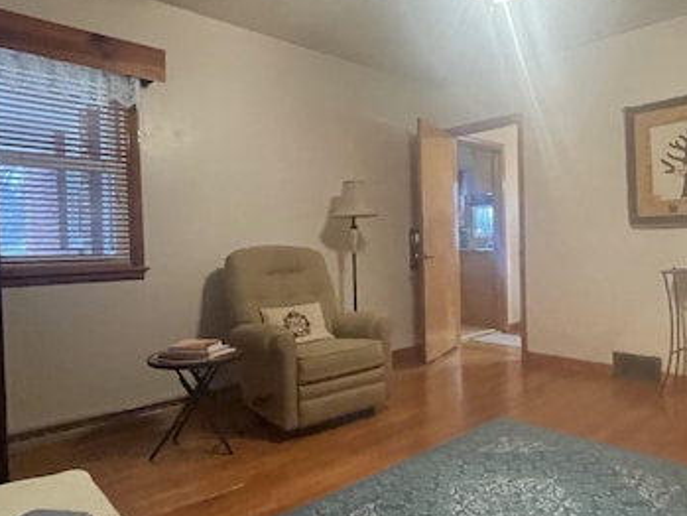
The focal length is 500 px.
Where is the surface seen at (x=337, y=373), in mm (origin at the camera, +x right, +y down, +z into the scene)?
(-5, 639, 2826)

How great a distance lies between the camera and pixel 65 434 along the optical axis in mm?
3000

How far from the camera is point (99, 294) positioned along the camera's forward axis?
312 cm

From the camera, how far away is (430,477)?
2.14 meters

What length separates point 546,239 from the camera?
3905 millimetres

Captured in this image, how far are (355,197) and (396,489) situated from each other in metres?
2.16

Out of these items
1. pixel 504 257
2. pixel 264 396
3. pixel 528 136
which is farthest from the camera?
pixel 504 257

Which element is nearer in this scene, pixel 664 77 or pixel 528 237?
pixel 664 77

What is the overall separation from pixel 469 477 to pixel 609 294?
83.7 inches

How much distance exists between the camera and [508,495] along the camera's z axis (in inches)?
76.3

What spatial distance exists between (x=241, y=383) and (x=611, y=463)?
208 centimetres

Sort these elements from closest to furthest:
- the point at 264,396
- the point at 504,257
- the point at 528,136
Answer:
the point at 264,396
the point at 528,136
the point at 504,257

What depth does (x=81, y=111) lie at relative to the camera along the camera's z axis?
10.1 ft

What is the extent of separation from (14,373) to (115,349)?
0.46m

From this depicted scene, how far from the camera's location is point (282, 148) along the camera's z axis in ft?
12.4

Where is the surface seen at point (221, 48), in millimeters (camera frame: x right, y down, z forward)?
(-772, -1400, 3488)

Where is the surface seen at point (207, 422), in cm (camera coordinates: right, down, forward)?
(-77, 98, 315)

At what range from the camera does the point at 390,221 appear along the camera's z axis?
436cm

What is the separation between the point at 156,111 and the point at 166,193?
0.51 metres

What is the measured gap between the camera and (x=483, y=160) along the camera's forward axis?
5946mm

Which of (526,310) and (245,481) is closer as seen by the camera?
(245,481)

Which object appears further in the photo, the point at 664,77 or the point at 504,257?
the point at 504,257

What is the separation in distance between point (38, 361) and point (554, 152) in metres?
3.68
